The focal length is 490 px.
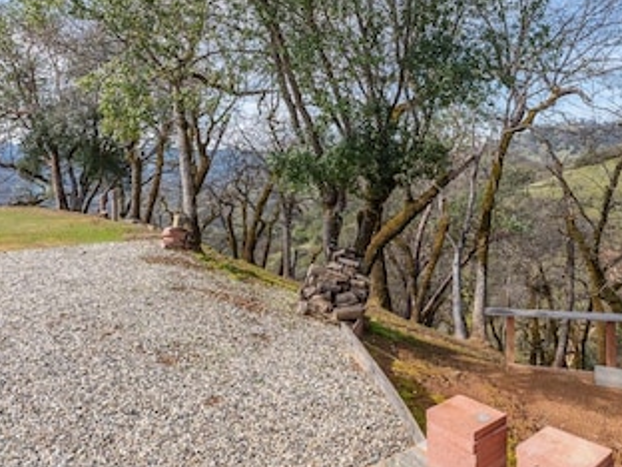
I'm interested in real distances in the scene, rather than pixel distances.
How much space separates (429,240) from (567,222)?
16.3 feet

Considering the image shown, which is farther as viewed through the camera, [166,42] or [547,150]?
[547,150]

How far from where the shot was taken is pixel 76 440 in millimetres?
4023

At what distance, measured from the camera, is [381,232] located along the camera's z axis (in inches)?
362

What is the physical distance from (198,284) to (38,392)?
342 centimetres

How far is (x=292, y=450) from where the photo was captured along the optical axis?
159 inches

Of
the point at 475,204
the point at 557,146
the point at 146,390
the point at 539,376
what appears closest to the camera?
the point at 146,390

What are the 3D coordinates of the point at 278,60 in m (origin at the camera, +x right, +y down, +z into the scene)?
(-0.49, -2.70, 7.35)

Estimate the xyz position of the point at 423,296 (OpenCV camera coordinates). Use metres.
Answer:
(2.78, 1.43, 12.13)

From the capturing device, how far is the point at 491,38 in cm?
753

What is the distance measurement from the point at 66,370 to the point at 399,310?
10.4 meters

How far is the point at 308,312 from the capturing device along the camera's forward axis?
7.14m

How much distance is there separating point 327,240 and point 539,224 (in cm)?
589

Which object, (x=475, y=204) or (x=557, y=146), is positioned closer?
(x=557, y=146)

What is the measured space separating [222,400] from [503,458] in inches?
104

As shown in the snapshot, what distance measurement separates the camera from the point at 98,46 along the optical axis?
10.4 metres

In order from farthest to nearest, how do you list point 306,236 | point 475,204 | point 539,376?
point 306,236
point 475,204
point 539,376

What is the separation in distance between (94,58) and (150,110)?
13.3 feet

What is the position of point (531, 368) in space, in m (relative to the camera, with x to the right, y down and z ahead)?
(3.09, 1.82, 7.01)

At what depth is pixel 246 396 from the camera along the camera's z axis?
481 cm

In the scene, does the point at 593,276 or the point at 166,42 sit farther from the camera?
the point at 593,276

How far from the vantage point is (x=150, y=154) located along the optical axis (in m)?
16.5

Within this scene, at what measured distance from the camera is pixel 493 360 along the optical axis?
7.63 meters
